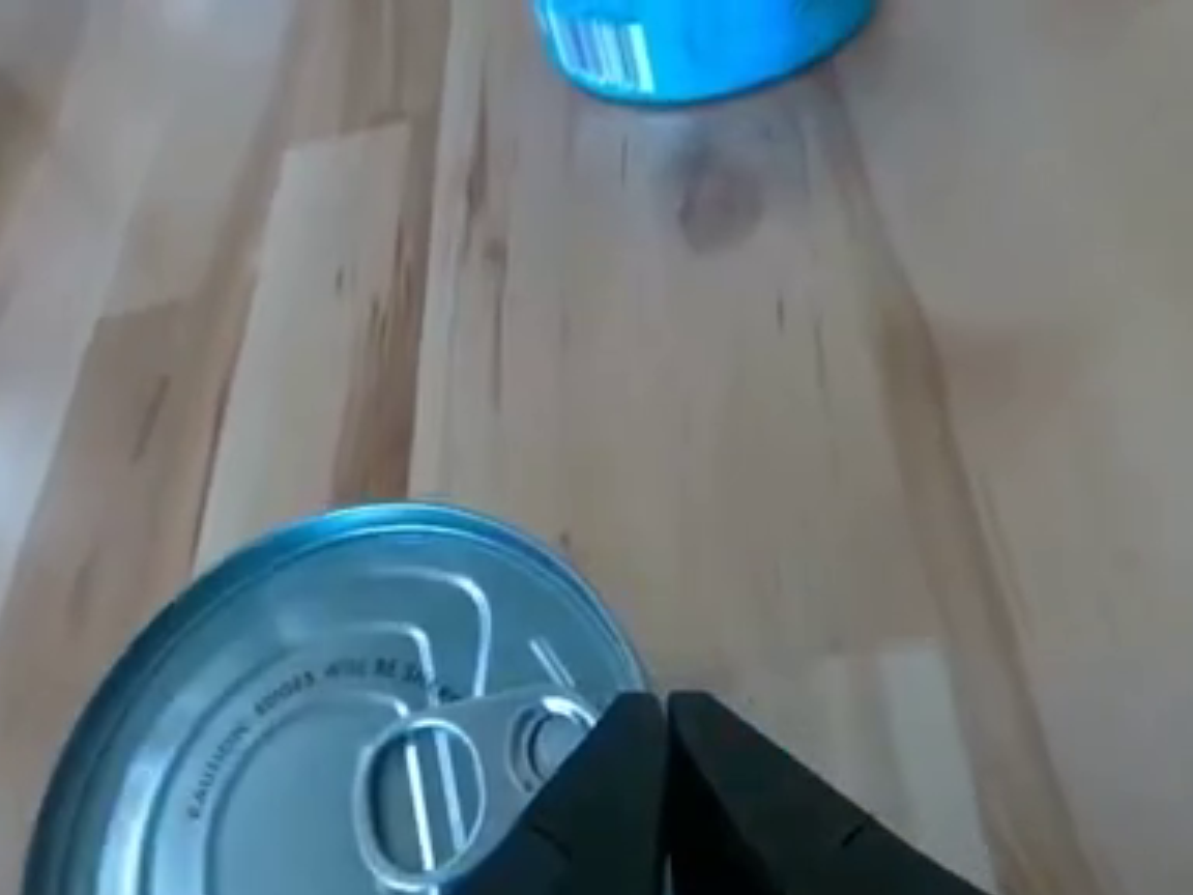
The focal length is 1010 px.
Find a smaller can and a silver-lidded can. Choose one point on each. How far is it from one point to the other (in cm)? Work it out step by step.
Smaller can: at (657, 51), depth ≈ 21.8 cm
Silver-lidded can: at (340, 713), depth ≈ 13.7 cm
Offset across the image ≈ 14.1 cm
Depth offset = 21.8 - 13.7 = 8.1 cm
Distance = sqrt(offset across the image^2 + depth offset^2) = sqrt(14.1^2 + 8.1^2) = 16.3 cm
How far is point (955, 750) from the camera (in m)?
0.14
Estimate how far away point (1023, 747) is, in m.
0.14
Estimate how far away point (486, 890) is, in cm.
6.3
